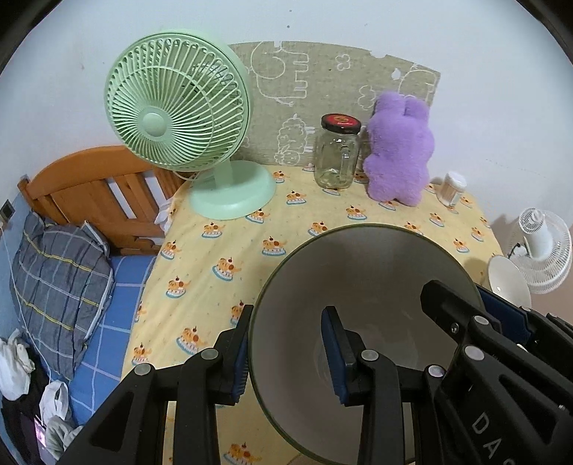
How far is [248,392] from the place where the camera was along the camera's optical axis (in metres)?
0.214

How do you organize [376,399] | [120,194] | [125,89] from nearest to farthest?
1. [376,399]
2. [125,89]
3. [120,194]

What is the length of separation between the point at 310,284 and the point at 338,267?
0.060ft

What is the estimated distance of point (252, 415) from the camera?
7.69 inches

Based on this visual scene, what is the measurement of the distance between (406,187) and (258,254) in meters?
0.295

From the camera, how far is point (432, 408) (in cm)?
3.6

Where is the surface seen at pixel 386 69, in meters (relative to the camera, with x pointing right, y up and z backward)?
(0.185, 0.315, -0.320)

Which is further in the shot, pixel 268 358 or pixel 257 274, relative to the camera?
pixel 257 274

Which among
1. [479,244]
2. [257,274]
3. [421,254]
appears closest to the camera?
[421,254]

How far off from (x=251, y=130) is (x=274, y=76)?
129 millimetres

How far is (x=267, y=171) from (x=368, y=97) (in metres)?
0.259

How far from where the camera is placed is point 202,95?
19.2 cm

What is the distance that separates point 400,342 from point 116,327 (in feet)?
2.490

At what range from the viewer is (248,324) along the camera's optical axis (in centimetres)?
9.5

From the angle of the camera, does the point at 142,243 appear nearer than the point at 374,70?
No

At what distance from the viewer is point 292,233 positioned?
0.371 metres

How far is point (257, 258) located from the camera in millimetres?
338

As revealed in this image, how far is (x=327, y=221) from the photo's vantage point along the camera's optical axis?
388mm

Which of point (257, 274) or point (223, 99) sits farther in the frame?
point (257, 274)

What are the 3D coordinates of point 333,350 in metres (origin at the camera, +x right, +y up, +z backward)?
(0.019, -0.047, -0.081)

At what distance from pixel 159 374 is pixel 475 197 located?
2.505 feet

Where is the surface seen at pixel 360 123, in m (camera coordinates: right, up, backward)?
(0.129, 0.197, -0.358)

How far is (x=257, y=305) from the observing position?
0.097 m
